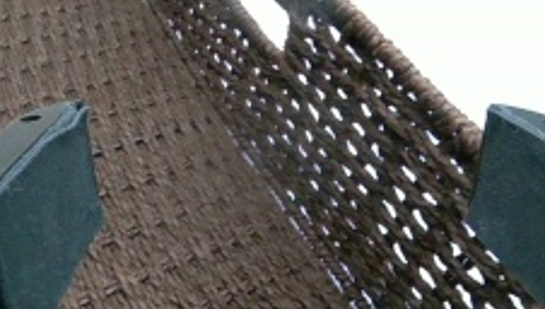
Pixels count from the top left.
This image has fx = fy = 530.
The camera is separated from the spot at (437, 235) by 17.9cm.
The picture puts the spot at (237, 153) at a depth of 28.9cm.
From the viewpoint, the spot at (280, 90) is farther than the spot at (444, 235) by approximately 7.0cm.
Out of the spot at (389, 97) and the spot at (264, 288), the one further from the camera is the spot at (264, 288).
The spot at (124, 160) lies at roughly 27.5cm from the camera.
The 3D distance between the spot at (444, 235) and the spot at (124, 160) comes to 17.0cm.
